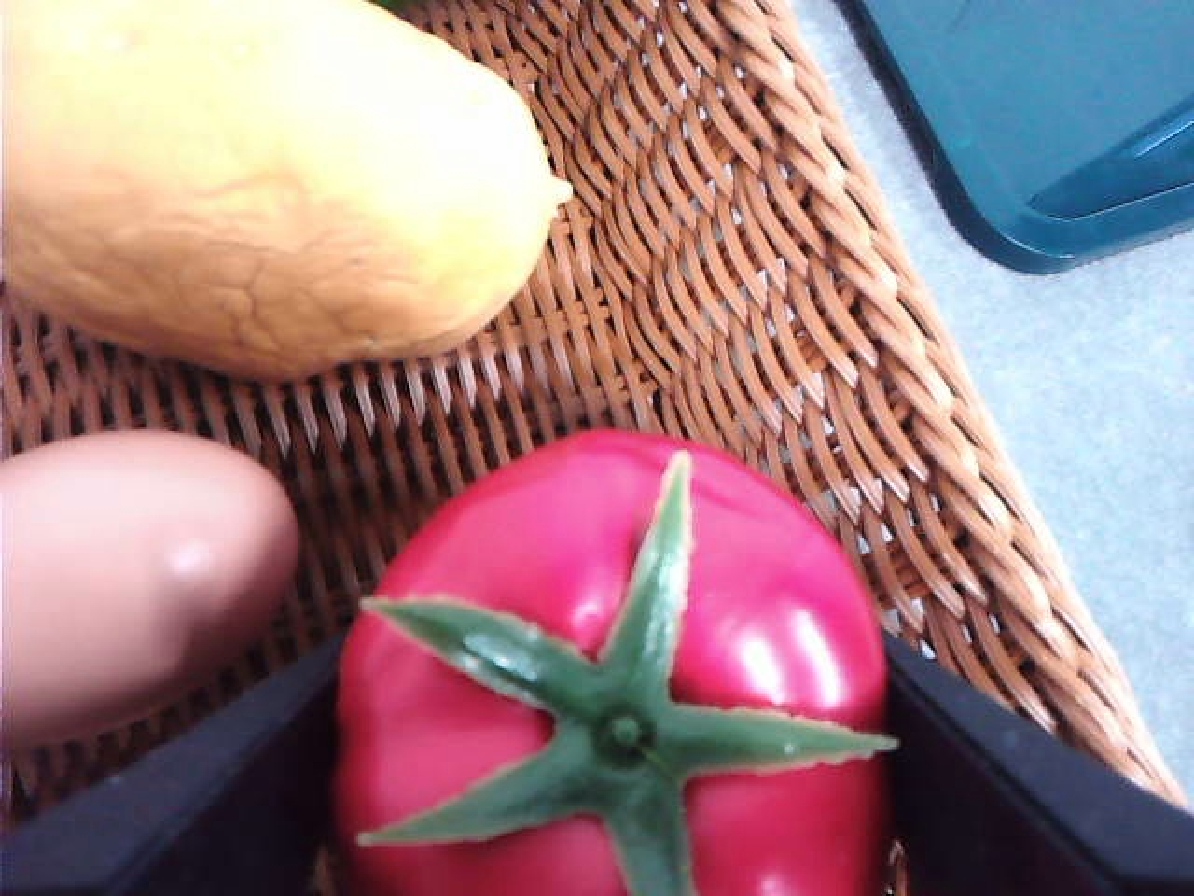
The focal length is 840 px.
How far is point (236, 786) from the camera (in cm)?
8.8
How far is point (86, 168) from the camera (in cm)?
12.2
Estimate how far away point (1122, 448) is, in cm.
21.4
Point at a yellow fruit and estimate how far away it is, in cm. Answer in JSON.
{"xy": [258, 187], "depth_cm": 12.4}
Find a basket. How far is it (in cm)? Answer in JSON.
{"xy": [722, 297], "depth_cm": 16.9}
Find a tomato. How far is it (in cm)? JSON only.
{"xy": [532, 766], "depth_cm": 9.1}
